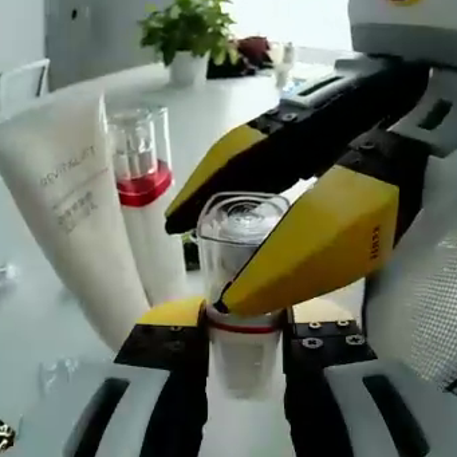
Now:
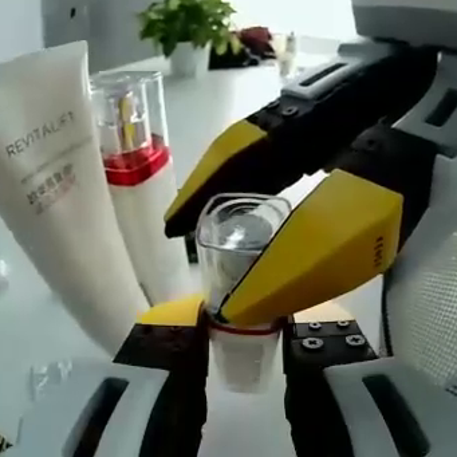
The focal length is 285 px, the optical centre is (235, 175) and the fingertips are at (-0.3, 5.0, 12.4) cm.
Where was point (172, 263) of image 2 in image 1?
[172, 271]
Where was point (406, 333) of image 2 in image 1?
[389, 340]
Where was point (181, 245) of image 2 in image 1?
[180, 257]
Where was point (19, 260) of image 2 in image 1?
[30, 264]
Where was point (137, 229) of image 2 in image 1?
[143, 244]
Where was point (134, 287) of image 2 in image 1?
[139, 292]
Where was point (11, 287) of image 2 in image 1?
[19, 289]
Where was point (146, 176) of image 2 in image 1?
[152, 198]
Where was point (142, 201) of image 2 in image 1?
[148, 220]
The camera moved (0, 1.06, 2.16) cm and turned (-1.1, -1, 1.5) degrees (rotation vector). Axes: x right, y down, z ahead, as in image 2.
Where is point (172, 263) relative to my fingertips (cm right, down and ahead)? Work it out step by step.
In image 1: (172, 271)
Lens distortion: small
Without the rotation = (172, 271) rotated by (1.1, 1, -1.5) degrees = (180, 266)
Parallax in x = 180 − 172 = 8 px, too small to triangulate
Depth by eye ≈ 16.7 cm
Right of the camera ≈ -3.9 cm
Down from the camera ≈ 5.4 cm
Offset = (right, down, depth) − fingertips = (-3.9, 5.4, 16.7) − (-0.3, 5.0, 12.4) = (-3.6, 0.4, 4.3) cm
Between the fingers? no
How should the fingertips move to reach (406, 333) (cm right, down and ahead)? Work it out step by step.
In image 1: (389, 340)
Lens distortion: too large to triangulate
Depth by eye ≈ 16.1 cm
Right of the camera ≈ 12.9 cm
Down from the camera ≈ 11.8 cm
Offset = (right, down, depth) − fingertips = (12.9, 11.8, 16.1) − (-0.3, 5.0, 12.4) = (13.2, 6.8, 3.7) cm
Between the fingers? no
